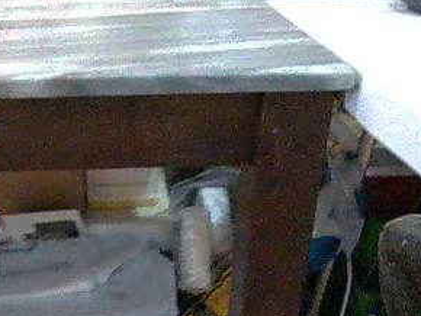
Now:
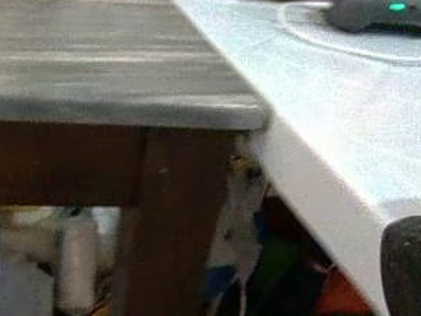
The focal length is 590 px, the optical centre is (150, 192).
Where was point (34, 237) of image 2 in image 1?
[154, 227]
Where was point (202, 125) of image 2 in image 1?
[305, 89]
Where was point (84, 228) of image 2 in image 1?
[198, 218]
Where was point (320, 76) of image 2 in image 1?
[401, 48]
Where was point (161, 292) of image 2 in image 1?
[278, 235]
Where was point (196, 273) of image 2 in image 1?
[307, 218]
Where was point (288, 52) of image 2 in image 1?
[373, 34]
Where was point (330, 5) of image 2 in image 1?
out of view
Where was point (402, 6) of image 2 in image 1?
out of view
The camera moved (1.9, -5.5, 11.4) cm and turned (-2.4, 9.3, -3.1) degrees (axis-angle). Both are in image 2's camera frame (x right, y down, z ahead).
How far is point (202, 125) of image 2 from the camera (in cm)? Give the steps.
Same point in image 1: (305, 89)
Lens distortion: small
Corrected for the turn = (305, 89) rotated by (2.4, -9.3, 3.1) degrees = (213, 73)
Disparity in y = 73 − 125 = -52 px
Pixels from centre = 73 − 192 = -119 px
Depth = (focal length × move down − pixels from centre × move ahead) ÷ disparity = (590 × (-5.5) − (-119) × 11.4) ÷ (-52) = (-3245 − (-1356.6)) ÷ (-52) = -1888.4 ÷ (-52) = 36.3 cm
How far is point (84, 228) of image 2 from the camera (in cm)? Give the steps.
Same point in image 1: (198, 218)
Lens distortion: small
Corrected for the turn = (198, 218) rotated by (2.4, -9.3, 3.1) degrees = (101, 193)
Disparity in y = 193 − 228 = -35 px
Pixels from centre = 193 − 192 = 1 px
Depth = (focal length × move down − pixels from centre × move ahead) ÷ disparity = (590 × (-5.5) − 1 × 11.4) ÷ (-35) = (-3245 − 11.4) ÷ (-35) = -3256.4 ÷ (-35) = 93.0 cm
